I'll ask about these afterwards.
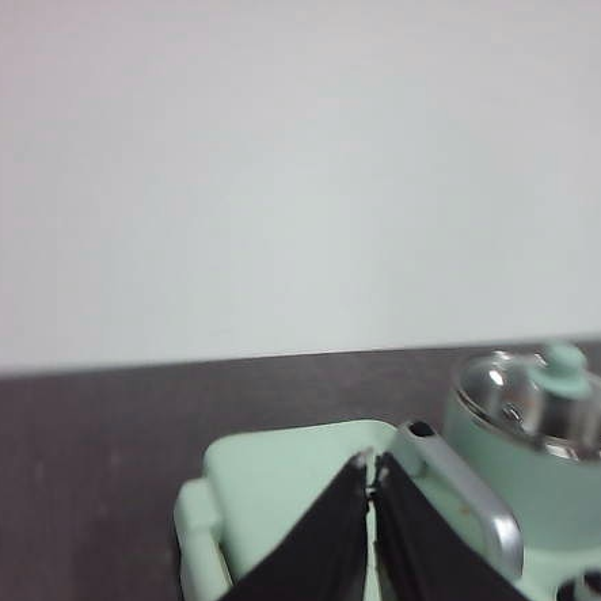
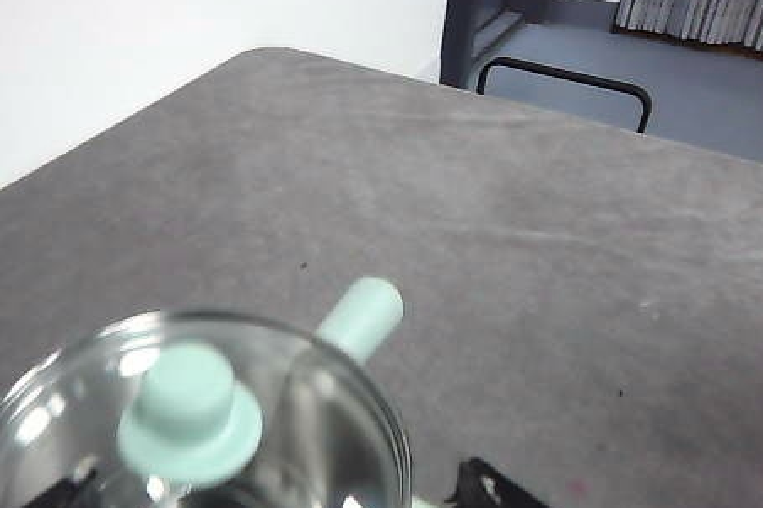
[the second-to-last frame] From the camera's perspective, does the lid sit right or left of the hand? right
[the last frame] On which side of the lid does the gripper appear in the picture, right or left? right
